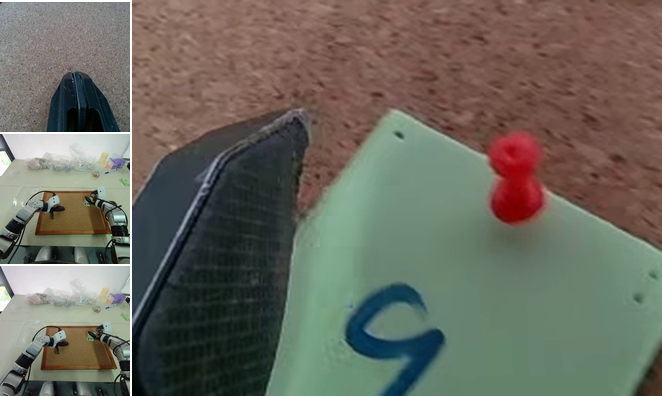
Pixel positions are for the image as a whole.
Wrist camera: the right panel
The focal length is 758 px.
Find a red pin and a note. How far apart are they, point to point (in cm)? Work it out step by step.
Red pin: at (515, 174), depth: about 10.7 cm
Note: at (476, 371), depth: about 10.0 cm
Difference in the image plane: about 2.6 cm
Depth difference = 10.7 - 10.0 = 0.7 cm
Straight-line distance = sqrt(difference in the image plane^2 + depth difference^2) = sqrt(2.6^2 + 0.7^2) = 2.7 cm
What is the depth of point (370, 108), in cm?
12.5
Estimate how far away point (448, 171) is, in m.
0.117
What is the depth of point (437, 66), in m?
0.128
